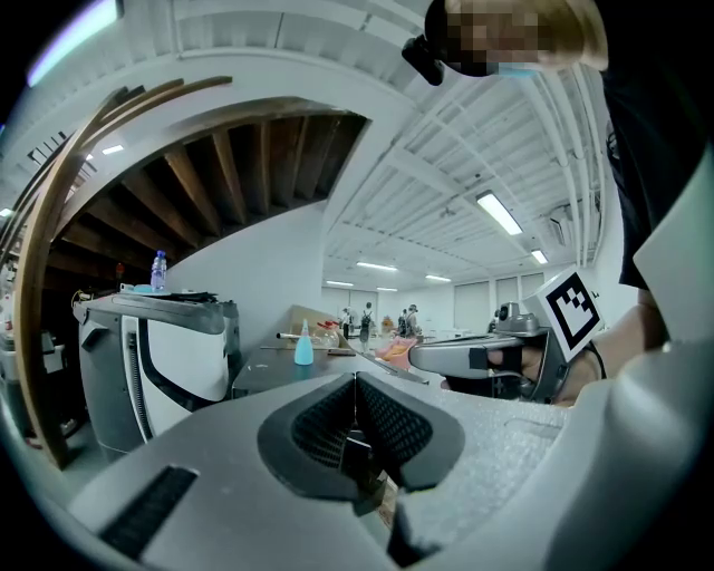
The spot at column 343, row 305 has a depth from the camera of 558 centimeters.
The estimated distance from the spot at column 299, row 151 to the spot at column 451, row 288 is 547 centimeters.
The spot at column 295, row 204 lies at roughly 188 centimeters from the camera.
